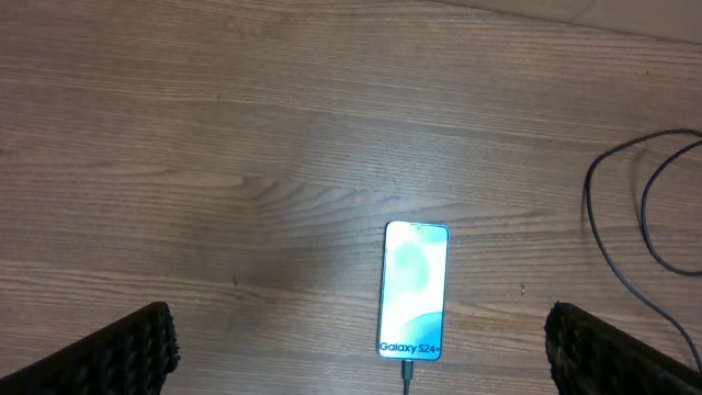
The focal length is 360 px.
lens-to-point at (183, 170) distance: 40.9 centimetres.
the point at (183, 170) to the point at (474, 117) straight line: 35.7 centimetres.
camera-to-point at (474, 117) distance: 45.0 centimetres.
